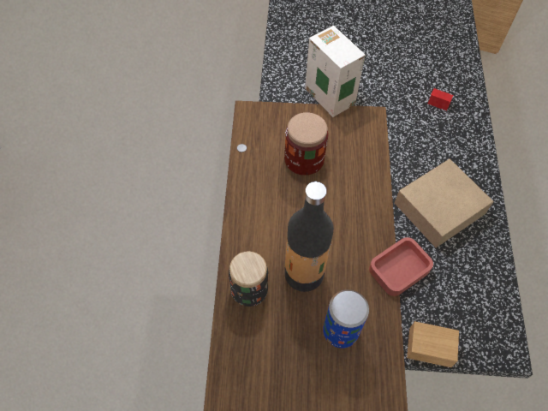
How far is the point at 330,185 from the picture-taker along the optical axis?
1.207m

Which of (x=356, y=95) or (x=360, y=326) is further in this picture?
(x=356, y=95)

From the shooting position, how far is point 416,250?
3.658 ft

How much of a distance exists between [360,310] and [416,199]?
0.304 meters

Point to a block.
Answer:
(440,99)

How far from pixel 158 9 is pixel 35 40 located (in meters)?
0.599

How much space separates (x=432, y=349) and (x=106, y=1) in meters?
2.493

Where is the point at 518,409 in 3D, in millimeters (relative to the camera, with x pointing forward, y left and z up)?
(1864, -799, -667)

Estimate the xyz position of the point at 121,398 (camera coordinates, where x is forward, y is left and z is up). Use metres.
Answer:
(1.865, 0.500, -0.631)

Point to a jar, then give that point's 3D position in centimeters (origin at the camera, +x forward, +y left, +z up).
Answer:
(248,278), at (98.6, 4.4, -12.7)

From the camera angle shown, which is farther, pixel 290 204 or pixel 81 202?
pixel 81 202

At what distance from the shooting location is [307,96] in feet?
4.380

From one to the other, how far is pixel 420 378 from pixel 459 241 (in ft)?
3.037

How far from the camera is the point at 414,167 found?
1236 mm

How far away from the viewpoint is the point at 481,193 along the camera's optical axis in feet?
3.756

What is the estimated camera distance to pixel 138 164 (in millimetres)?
2336

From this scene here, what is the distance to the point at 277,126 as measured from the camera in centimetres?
128.6

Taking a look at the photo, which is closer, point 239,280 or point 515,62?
point 239,280

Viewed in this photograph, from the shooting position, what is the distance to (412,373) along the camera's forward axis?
75.53 inches
